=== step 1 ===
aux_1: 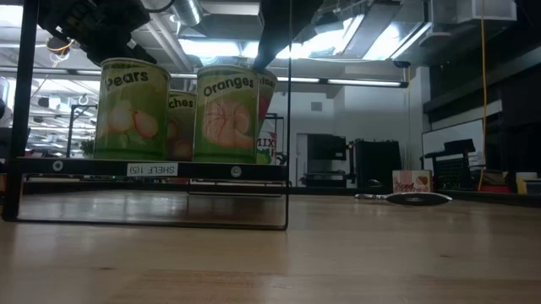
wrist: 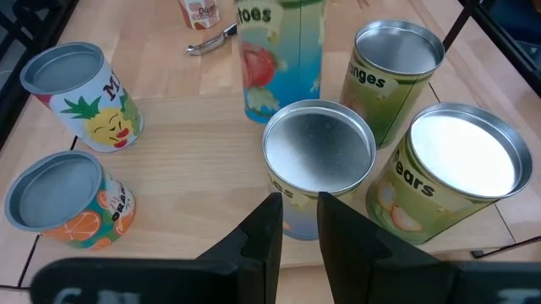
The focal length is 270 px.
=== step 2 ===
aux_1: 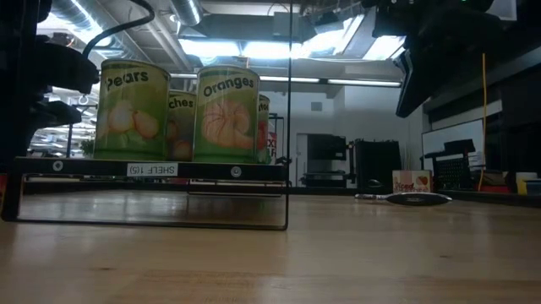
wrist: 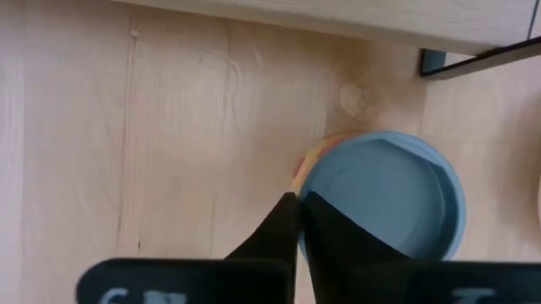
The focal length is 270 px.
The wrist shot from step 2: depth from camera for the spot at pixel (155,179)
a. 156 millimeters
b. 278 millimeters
a
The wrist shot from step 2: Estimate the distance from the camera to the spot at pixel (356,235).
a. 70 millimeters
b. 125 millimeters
a
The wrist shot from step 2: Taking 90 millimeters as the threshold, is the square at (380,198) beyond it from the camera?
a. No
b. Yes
b
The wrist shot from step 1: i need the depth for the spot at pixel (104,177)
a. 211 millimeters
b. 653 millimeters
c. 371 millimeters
a
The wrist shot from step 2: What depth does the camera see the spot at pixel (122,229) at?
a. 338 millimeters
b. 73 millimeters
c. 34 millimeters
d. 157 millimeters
d
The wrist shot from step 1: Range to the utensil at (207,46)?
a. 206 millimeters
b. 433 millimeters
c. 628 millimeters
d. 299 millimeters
b
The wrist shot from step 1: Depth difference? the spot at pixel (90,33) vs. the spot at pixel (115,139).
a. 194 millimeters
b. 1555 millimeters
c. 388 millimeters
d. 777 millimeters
a
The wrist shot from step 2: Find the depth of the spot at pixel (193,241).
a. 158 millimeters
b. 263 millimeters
a
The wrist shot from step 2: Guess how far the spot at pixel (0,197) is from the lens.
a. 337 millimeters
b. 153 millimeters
b
